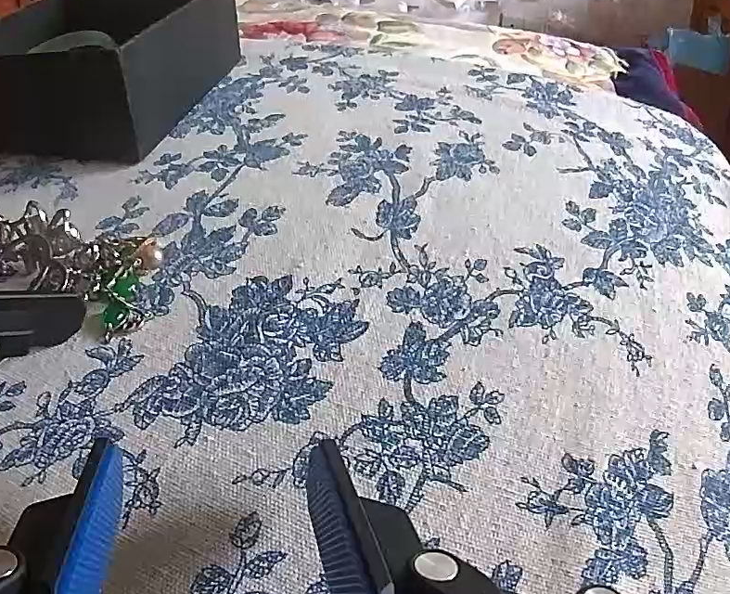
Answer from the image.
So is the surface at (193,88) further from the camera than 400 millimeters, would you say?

No.

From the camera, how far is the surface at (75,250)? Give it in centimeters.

It's 17.8 centimeters away.

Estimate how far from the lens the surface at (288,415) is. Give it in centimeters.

15.1 centimeters.

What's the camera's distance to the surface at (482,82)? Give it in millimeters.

321 millimeters from the camera.

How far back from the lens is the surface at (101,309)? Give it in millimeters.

Its depth is about 173 millimeters.

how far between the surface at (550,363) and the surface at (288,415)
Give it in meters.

0.082 meters or so.

